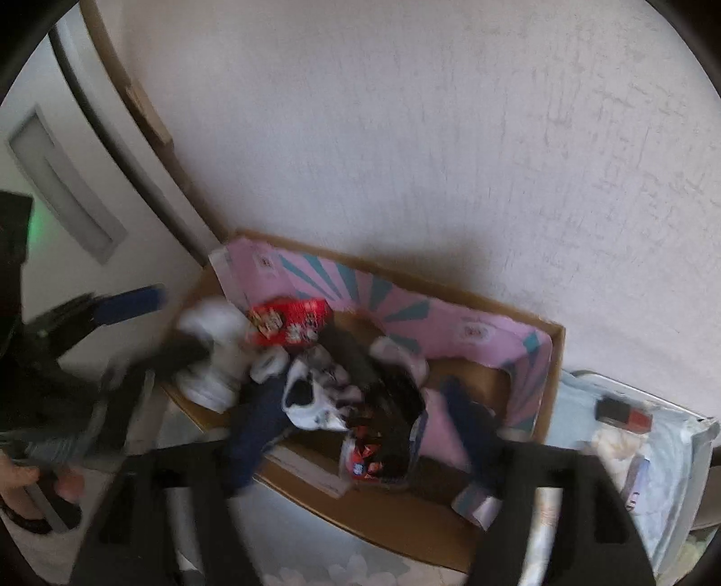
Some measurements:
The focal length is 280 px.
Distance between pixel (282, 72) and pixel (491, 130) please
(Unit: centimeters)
approx. 11.8 cm
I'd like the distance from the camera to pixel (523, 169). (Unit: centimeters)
approx. 10.9 cm
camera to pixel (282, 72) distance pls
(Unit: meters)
approx. 0.112 m
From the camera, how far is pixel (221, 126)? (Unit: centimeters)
approx. 16.3 cm
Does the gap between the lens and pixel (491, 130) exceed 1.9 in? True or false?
true
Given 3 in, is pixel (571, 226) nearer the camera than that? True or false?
false
